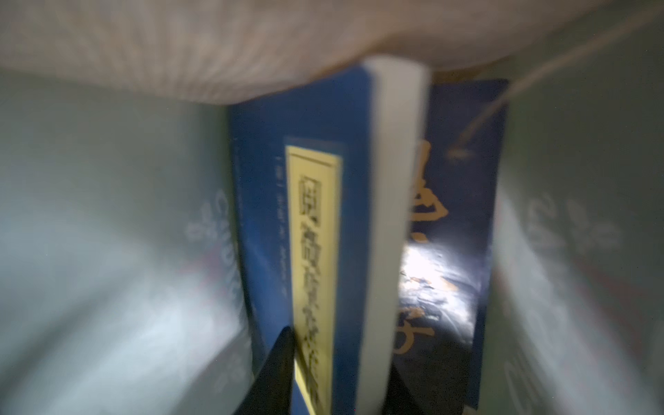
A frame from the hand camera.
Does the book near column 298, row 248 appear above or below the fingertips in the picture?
above
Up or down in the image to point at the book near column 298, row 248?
up
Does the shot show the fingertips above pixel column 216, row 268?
no
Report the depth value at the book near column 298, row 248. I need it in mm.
approximately 71 millimetres
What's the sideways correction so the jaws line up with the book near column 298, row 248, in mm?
left 9 millimetres
